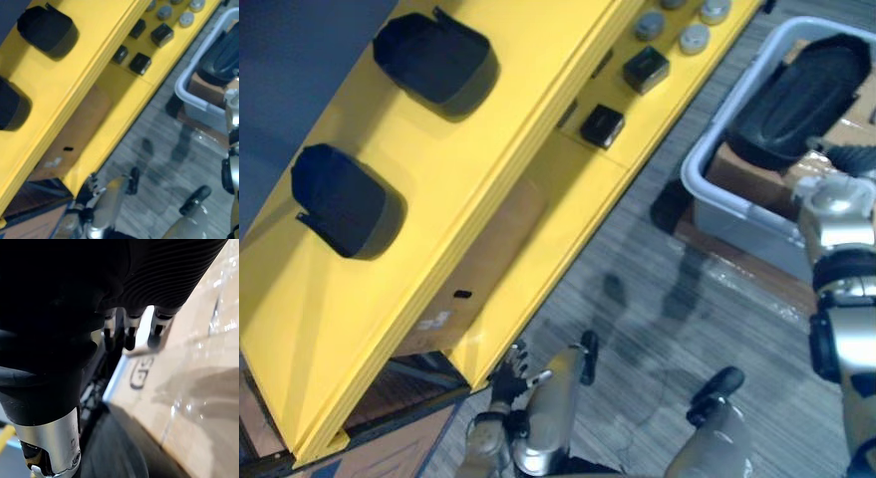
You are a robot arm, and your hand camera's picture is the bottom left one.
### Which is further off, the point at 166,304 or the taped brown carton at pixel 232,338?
The taped brown carton at pixel 232,338 lies farther out.

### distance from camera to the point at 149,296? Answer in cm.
9.0 centimeters or so.

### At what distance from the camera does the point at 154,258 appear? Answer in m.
That's 0.064 meters.

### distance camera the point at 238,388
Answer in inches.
Estimated at 5.6 inches.

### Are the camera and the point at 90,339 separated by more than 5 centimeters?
yes

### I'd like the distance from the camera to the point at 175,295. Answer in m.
0.091 meters from the camera.

